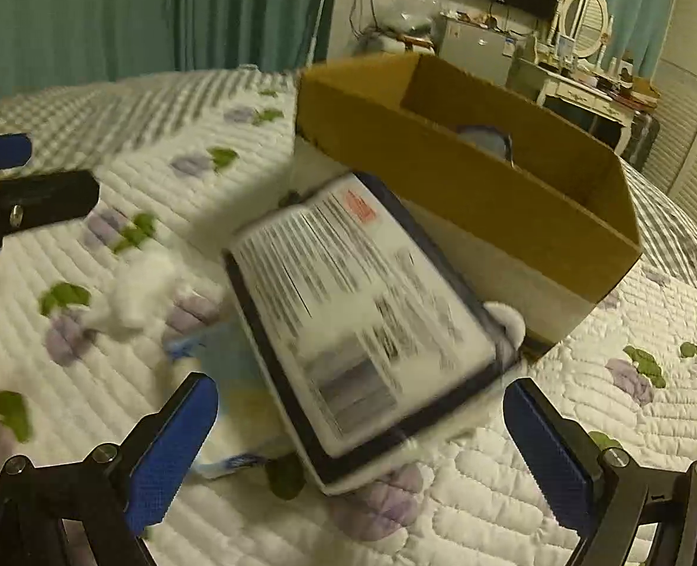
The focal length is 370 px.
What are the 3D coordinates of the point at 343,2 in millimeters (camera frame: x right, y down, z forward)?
(-43, -1515, 1549)

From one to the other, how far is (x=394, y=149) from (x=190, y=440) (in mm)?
161

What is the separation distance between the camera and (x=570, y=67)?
4.985 feet

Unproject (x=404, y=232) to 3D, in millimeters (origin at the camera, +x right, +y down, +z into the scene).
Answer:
(20, -18, 130)

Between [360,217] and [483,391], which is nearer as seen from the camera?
[483,391]

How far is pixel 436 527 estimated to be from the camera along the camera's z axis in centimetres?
12.7

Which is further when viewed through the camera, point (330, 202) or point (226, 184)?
point (226, 184)

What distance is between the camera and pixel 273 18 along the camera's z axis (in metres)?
1.60

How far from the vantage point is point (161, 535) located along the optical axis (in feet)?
0.39

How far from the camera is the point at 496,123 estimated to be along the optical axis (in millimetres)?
296

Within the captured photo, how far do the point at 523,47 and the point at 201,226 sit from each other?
221.3 centimetres

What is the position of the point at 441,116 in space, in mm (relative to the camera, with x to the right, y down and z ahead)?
(89, -161, 319)

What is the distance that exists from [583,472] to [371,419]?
68 mm

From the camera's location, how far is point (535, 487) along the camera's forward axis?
0.14 metres

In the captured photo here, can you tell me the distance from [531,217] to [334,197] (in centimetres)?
9.7

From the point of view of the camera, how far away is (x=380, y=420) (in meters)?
0.11

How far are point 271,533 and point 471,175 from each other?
19.0 centimetres

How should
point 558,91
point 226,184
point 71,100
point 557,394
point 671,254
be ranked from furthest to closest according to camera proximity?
point 558,91, point 71,100, point 671,254, point 226,184, point 557,394

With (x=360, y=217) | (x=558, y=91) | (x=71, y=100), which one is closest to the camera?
(x=360, y=217)

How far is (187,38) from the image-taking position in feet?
5.13

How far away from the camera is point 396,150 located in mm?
180

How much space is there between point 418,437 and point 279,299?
6.9cm

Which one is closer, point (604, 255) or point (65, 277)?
point (604, 255)
